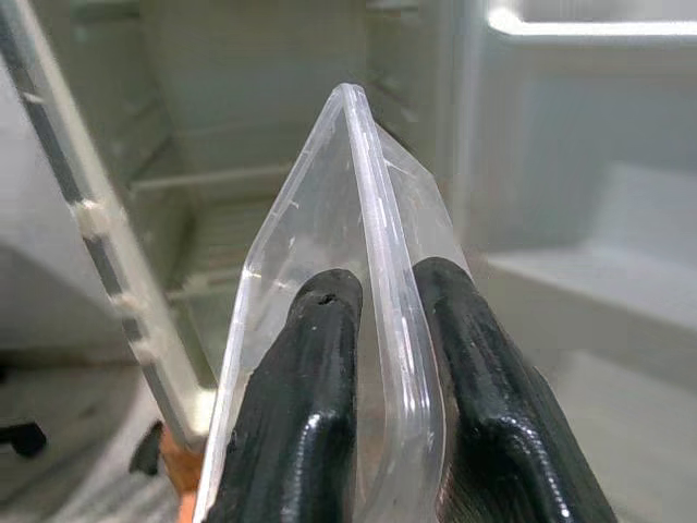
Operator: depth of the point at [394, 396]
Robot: 0.069 m
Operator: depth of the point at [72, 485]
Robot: 0.916 m
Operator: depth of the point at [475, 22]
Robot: 0.337 m
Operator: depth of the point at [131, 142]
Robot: 0.577 m
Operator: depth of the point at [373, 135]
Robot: 0.125 m
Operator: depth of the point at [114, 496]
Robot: 0.886 m
